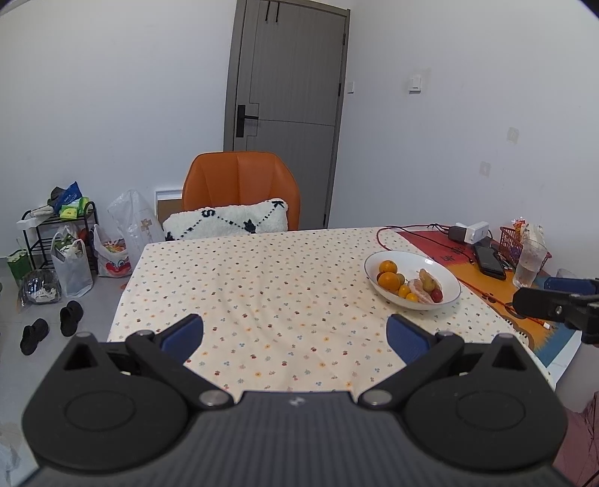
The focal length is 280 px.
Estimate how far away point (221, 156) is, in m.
1.052
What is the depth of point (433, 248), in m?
0.742
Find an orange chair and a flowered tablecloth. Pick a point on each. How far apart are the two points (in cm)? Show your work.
Orange chair: at (241, 187), depth: about 110.1 cm
Flowered tablecloth: at (261, 285), depth: about 51.3 cm
Gap in the image plane: about 35.6 cm
Depth gap = 110.1 - 51.3 = 58.8 cm
Distance = sqrt(gap in the image plane^2 + depth gap^2) = sqrt(35.6^2 + 58.8^2) = 68.7 cm
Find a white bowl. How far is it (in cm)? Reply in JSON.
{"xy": [446, 275], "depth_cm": 53.6}
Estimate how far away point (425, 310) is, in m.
0.470
